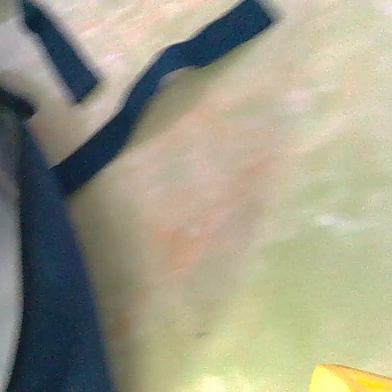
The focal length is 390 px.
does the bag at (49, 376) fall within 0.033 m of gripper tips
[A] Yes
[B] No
[B]
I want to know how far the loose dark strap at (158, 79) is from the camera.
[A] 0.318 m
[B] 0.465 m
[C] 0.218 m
[C]
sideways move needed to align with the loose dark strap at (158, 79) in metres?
right 0.008 m
